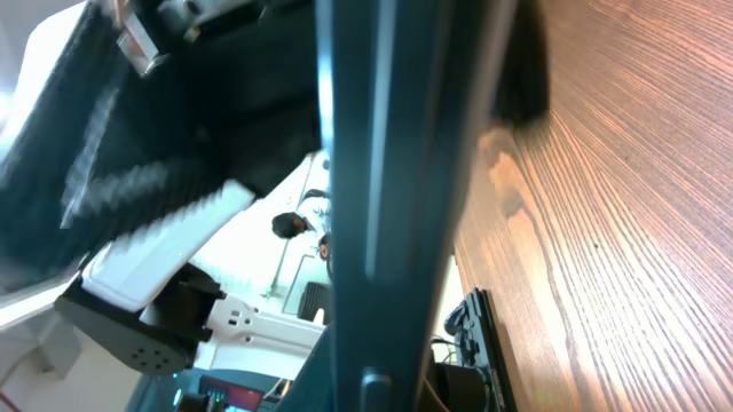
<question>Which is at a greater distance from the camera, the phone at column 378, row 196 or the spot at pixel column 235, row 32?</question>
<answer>spot at pixel column 235, row 32</answer>
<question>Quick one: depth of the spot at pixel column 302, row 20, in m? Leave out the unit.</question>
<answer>0.118</answer>
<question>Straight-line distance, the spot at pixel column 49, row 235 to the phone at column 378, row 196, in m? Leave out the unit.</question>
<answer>0.077</answer>
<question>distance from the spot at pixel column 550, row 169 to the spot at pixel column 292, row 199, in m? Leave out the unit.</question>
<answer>2.636</answer>
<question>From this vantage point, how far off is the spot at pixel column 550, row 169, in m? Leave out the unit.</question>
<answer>0.481</answer>
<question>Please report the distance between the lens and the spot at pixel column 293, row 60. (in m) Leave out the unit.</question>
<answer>0.124</answer>
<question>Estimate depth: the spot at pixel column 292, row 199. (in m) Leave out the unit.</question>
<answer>2.990</answer>
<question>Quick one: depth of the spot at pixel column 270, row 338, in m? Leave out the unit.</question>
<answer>0.380</answer>
